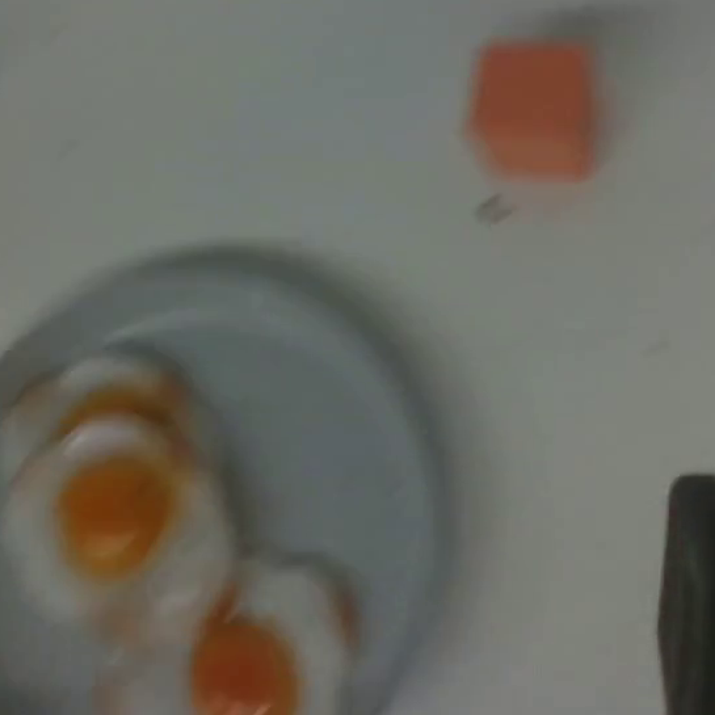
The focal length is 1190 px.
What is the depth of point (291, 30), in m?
0.471
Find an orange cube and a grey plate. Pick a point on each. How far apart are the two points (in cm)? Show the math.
Orange cube: at (533, 87), depth: about 38.7 cm
Grey plate: at (311, 398), depth: about 40.7 cm
Offset across the image: about 12.7 cm
Depth offset = 40.7 - 38.7 = 2.0 cm
Total distance = sqrt(offset across the image^2 + depth offset^2) = sqrt(12.7^2 + 2.0^2) = 12.9 cm
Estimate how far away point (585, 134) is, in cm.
39.9
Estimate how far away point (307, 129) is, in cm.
45.1
